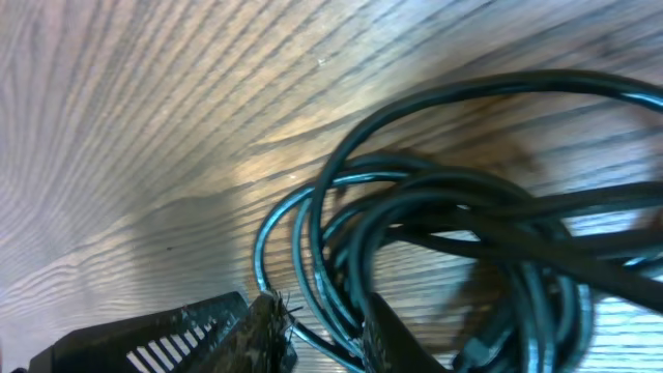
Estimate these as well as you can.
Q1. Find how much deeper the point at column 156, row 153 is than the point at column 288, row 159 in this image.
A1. 0.039 meters

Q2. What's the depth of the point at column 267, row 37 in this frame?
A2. 0.124 meters

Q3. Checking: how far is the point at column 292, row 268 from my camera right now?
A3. 0.162 meters

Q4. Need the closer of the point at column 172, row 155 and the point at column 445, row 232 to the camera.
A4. The point at column 445, row 232

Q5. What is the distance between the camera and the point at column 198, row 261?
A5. 0.196 meters

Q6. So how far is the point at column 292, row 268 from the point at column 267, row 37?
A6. 0.102 meters

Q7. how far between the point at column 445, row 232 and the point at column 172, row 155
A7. 0.138 meters

